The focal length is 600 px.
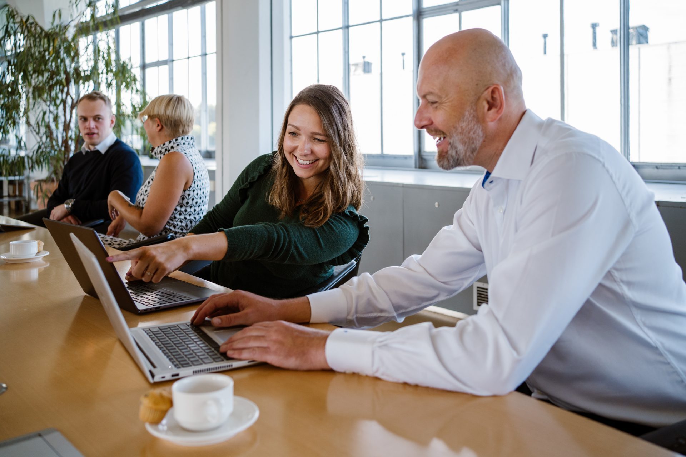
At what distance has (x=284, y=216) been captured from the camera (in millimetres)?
2139

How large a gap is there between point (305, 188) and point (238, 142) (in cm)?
255

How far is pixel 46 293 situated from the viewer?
1.76m

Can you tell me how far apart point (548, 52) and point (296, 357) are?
3.40 m

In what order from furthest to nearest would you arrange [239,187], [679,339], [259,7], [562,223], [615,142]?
[259,7] > [615,142] > [239,187] > [679,339] > [562,223]

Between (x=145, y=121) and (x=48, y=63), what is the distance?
292 cm

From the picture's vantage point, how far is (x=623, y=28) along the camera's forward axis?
11.4 feet

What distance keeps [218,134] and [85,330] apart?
345 cm

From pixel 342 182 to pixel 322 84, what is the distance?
0.36m

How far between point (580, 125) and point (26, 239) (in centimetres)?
318

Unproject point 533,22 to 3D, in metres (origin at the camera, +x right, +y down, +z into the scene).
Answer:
(1.25, -1.36, 3.94)

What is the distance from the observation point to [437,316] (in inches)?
142

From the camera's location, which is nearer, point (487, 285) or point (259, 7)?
point (487, 285)

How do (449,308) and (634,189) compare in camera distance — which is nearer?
(634,189)

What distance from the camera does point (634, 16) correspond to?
342 centimetres

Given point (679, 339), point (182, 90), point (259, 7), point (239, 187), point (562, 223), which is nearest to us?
point (562, 223)

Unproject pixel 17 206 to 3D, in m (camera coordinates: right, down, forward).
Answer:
(-4.69, -0.31, 8.64)

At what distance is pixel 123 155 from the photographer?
4223mm

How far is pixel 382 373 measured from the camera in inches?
42.1

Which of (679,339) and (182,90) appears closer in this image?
(679,339)

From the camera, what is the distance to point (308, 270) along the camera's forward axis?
2.16 meters

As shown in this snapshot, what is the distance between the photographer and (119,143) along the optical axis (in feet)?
14.2

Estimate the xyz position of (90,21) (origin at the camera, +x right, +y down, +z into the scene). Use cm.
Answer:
(-245, -201, 581)
